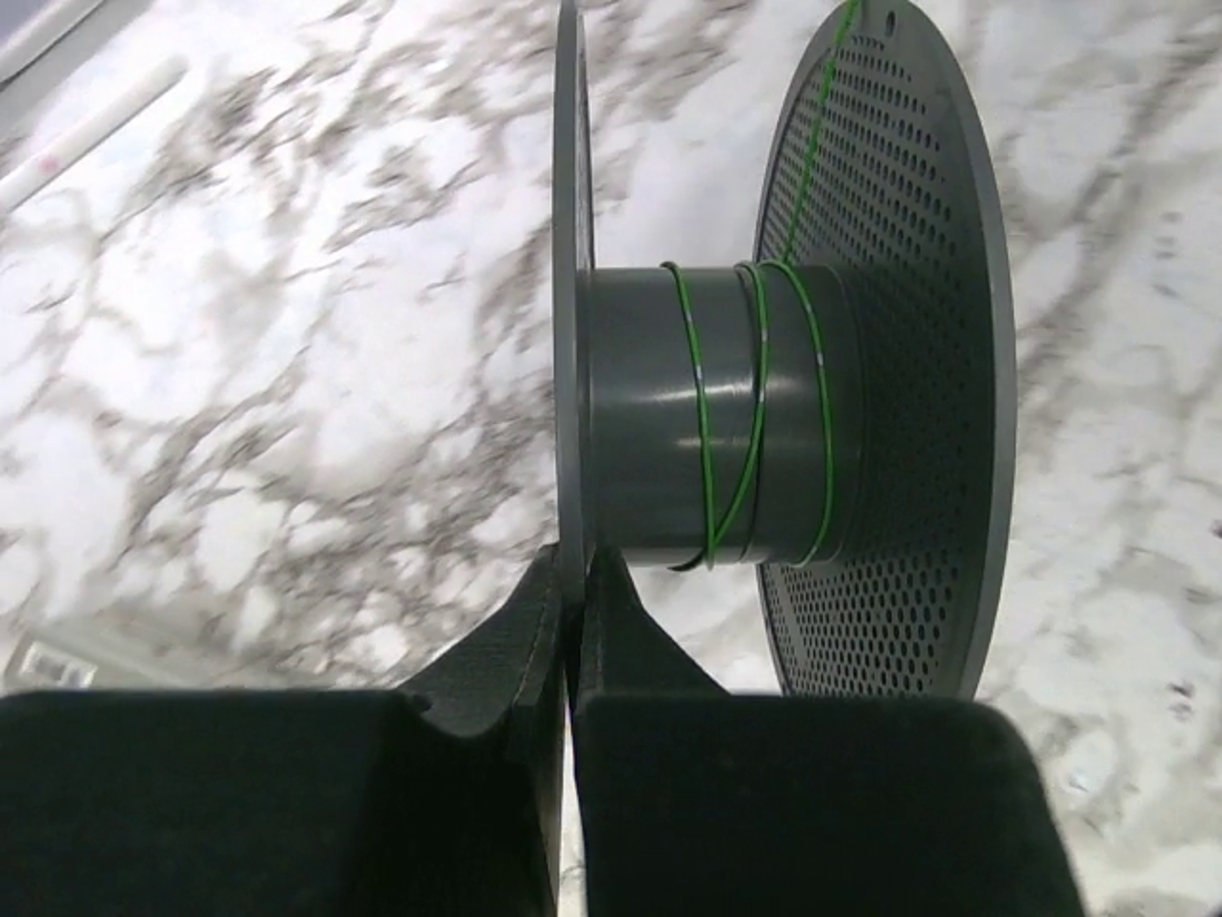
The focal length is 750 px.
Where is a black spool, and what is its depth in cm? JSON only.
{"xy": [884, 228], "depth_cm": 15.2}
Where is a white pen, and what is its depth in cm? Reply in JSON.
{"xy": [62, 153], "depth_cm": 39.7}
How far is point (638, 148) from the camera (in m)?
0.380
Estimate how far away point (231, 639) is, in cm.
39.1
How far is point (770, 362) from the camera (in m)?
0.165
